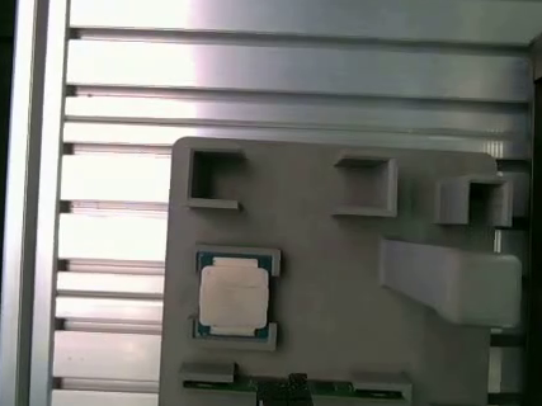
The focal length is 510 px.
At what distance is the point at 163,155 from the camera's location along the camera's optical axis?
1.126 feet

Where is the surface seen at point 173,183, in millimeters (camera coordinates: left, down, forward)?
(66, -13, 336)

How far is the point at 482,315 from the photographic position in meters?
0.197

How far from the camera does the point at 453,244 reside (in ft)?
1.114

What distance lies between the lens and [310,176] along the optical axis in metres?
0.337

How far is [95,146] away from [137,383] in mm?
164

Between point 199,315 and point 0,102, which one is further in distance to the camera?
point 0,102

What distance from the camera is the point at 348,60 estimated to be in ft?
1.141

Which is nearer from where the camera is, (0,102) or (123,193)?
(123,193)

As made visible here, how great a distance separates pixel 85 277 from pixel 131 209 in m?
0.055

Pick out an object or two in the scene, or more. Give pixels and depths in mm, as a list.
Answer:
- cpu (234, 296): 318 mm

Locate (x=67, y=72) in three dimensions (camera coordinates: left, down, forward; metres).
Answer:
(0.140, -0.090, 0.342)

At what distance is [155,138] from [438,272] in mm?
209

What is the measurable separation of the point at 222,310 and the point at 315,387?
0.078 m

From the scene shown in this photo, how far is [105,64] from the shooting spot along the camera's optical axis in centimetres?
34.2

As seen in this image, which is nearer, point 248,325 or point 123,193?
point 248,325

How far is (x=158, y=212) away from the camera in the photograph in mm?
340

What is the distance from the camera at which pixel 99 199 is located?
34.0 cm
